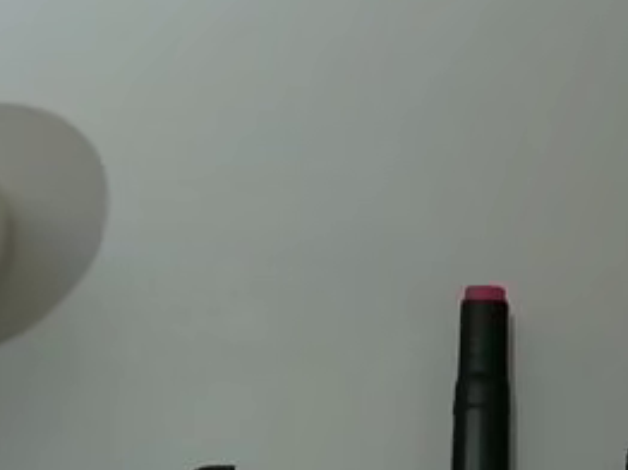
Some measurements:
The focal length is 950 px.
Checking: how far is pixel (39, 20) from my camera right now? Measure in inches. Approx. 14.2 inches.
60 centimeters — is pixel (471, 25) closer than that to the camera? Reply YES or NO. YES.
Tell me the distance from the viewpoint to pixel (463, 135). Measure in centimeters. Approx. 31.6 centimeters.
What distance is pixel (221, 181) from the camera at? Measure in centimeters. Approx. 31.9 centimeters.
